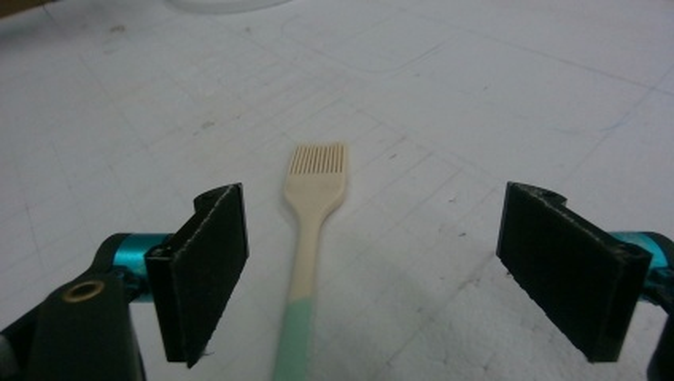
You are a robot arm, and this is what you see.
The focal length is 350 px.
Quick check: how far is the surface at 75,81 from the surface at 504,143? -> 13.7 inches
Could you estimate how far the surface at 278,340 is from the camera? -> 5.3 inches
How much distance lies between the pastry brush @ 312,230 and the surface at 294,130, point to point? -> 3.2 inches
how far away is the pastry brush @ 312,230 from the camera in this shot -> 6.4 inches
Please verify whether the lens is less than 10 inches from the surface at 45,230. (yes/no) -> Yes
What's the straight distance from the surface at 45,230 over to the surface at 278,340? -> 5.9 inches
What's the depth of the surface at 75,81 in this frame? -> 11.8 inches
